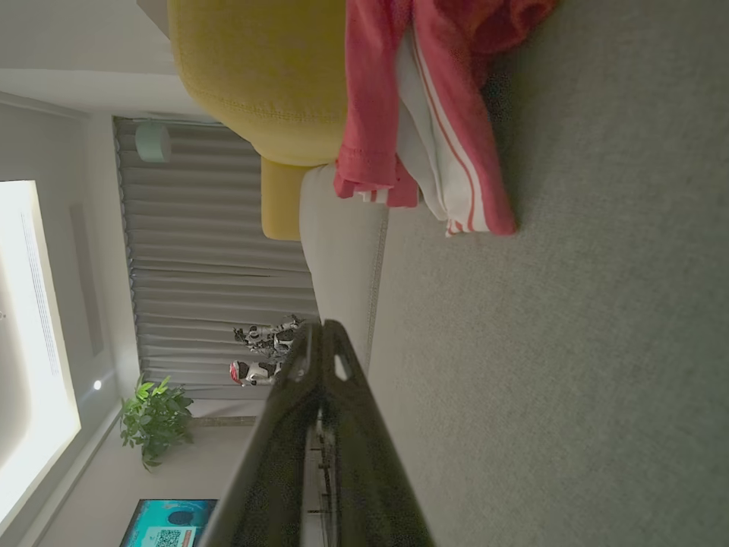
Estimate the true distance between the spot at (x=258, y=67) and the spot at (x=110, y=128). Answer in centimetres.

It's about 361.8 centimetres.

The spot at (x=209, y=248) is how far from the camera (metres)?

Depth: 3.714 metres.

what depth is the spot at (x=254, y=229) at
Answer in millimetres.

3764 millimetres.

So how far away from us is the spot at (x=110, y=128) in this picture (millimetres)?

The depth is 3216 millimetres.

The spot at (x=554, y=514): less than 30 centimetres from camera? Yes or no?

Yes.

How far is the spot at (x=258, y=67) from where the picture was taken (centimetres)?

Its depth is about 50.4 centimetres.

